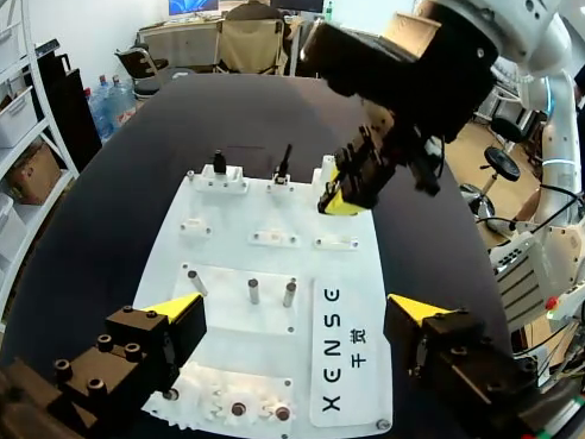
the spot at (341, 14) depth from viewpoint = 195.1 cm
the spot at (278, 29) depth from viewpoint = 144.5 cm
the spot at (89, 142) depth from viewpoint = 126.4 cm
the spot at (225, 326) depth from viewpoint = 20.7 cm
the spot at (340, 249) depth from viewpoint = 27.7 cm
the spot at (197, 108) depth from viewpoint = 48.2 cm
